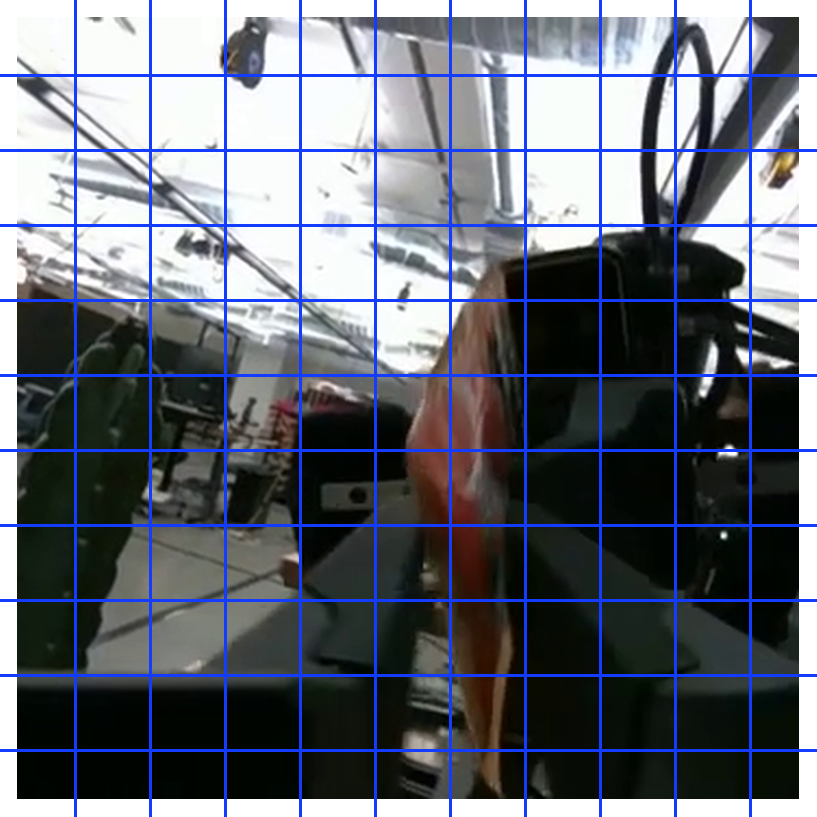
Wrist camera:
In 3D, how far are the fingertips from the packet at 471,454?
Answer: 18 mm
